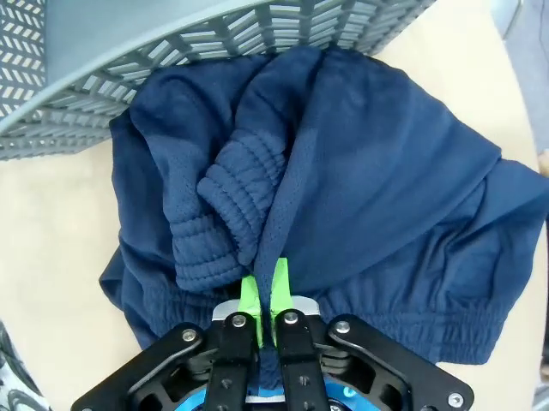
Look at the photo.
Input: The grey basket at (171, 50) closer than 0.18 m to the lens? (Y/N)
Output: Y.
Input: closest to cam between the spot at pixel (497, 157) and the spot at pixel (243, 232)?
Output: The spot at pixel (243, 232).
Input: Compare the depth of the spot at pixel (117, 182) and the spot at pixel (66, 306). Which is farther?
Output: The spot at pixel (66, 306).
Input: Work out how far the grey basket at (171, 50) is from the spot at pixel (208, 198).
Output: 0.062 m.
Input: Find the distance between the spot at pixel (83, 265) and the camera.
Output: 0.239 m.
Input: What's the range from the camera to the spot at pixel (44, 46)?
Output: 0.204 m.
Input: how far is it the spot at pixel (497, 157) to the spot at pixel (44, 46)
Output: 0.371 m.
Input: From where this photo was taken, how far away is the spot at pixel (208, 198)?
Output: 0.125 m.
